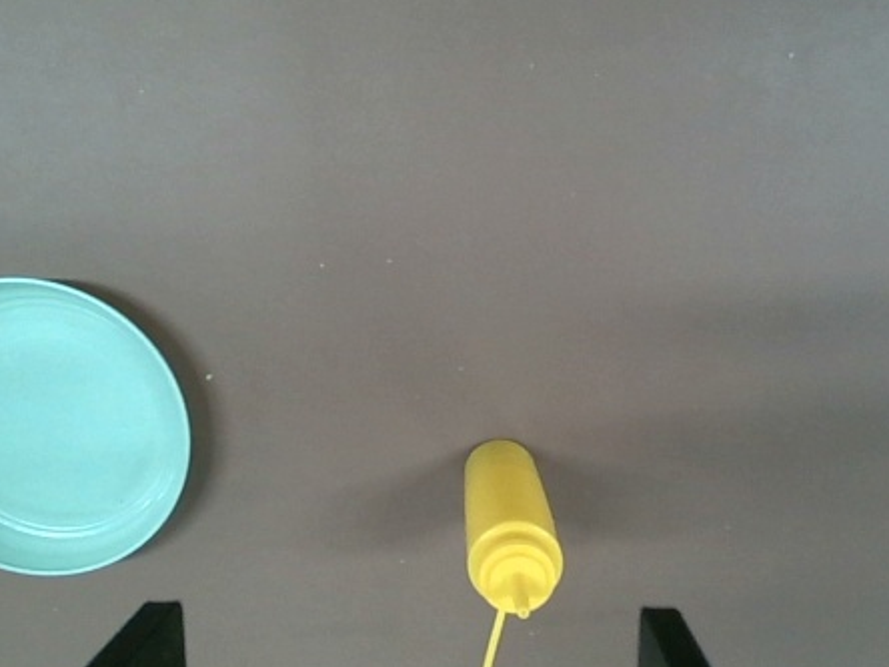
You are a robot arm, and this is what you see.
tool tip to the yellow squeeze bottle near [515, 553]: 23 cm.
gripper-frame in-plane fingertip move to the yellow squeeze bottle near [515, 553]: 4 cm to the right; 7 cm down.
